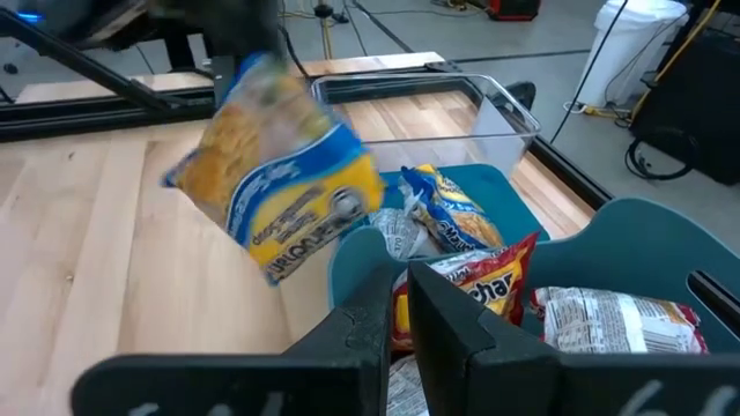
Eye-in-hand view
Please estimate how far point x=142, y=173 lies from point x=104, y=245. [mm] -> 120
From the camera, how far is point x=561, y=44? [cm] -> 325.7
